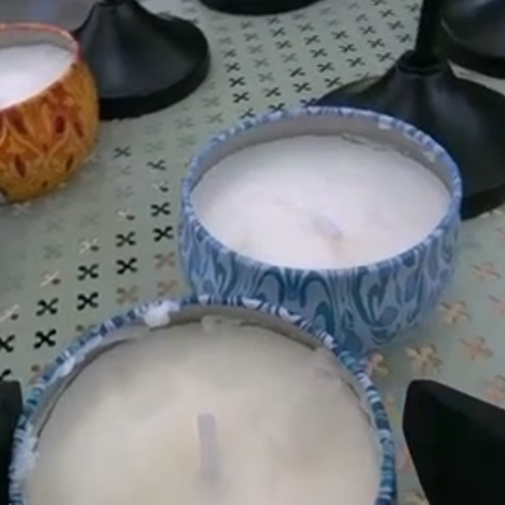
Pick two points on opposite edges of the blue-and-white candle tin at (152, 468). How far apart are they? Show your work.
Actual size ≈ 6.1 cm
Endpoints: (12, 468), (392, 468)
Size in the image = 392 − 12 = 380 px
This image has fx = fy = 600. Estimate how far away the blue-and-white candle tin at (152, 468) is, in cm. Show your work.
Distance = focal length × actual size ÷ size in the image = 600 × 6.1 ÷ 380 = 9.6 cm
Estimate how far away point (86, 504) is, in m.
0.10
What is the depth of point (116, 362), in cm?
11.3
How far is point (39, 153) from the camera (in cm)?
18.9
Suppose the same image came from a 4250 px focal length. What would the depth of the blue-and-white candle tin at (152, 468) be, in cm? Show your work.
Distance = focal length × actual size ÷ size in the image = 4250 × 6.1 ÷ 380 = 68.2 cm
